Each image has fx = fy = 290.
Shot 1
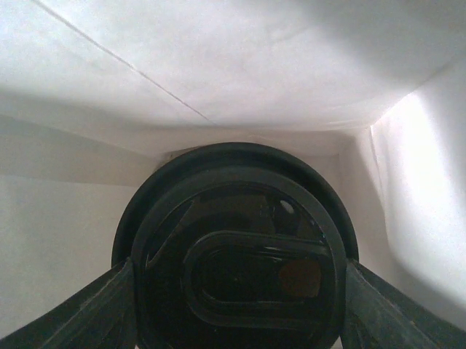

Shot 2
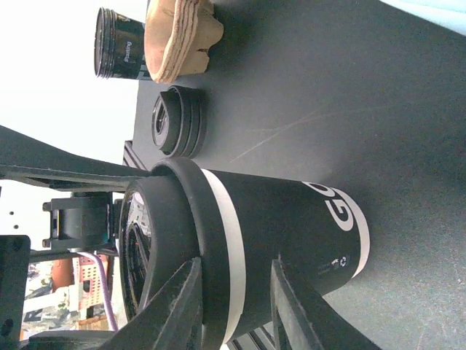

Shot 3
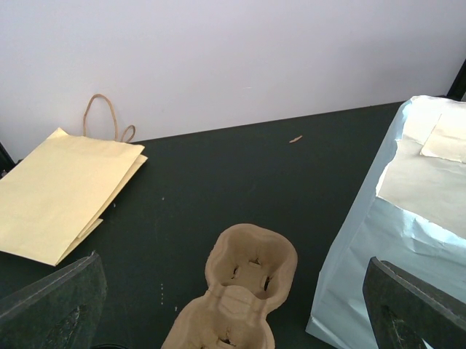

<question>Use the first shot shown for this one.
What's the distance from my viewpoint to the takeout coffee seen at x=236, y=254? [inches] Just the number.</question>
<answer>3.3</answer>
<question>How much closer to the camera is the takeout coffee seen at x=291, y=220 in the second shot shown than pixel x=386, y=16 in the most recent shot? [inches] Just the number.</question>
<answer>20.4</answer>
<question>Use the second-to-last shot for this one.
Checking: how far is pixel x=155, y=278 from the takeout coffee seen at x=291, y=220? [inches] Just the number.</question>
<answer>2.3</answer>
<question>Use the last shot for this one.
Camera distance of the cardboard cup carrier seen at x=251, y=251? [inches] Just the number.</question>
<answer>15.4</answer>
